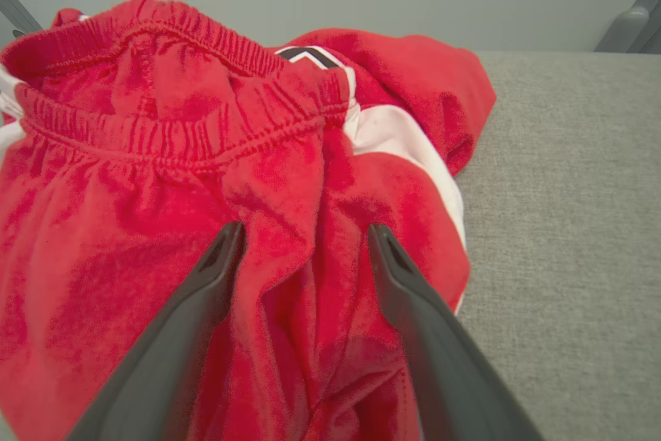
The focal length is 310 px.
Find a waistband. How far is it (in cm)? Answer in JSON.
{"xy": [297, 98], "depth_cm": 11.3}
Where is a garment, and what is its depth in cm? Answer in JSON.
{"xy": [177, 132], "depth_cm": 11.5}
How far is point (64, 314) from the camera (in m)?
0.098
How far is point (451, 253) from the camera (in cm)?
10.0
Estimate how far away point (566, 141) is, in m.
0.151
